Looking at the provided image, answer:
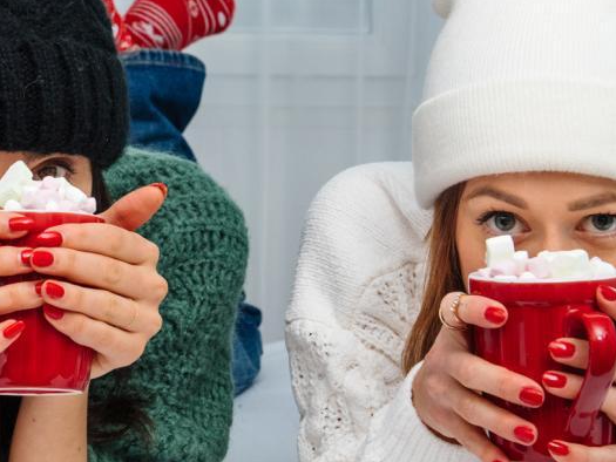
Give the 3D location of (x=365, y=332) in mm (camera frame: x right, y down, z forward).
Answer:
(51, 90, 1224)

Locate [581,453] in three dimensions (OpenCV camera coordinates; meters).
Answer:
(0.17, 0.14, 0.86)

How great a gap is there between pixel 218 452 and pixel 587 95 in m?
0.51

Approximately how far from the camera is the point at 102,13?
1150 mm

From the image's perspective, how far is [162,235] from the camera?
128cm

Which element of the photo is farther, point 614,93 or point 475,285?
point 614,93

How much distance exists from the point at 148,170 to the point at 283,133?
1405 mm

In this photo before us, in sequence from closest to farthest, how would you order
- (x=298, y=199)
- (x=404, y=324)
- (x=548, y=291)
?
(x=548, y=291) → (x=404, y=324) → (x=298, y=199)

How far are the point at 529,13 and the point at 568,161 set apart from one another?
13 cm

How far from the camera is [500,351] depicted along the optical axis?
85cm

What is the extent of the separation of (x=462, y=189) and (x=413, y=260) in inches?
6.8

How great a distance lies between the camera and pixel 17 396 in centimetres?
110

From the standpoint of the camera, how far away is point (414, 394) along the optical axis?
1.01 m

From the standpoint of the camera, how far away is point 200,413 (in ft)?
4.24

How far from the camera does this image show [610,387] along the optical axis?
34.0 inches

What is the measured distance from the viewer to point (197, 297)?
1268mm

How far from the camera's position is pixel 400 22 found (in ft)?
9.00

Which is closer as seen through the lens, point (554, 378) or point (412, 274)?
point (554, 378)

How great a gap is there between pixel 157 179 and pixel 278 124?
1.43m

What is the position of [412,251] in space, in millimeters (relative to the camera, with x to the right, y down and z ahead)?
(95, 19, 1265)

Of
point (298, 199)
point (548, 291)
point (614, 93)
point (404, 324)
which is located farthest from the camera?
point (298, 199)

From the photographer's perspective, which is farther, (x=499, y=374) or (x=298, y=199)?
(x=298, y=199)

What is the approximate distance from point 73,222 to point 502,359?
0.91ft
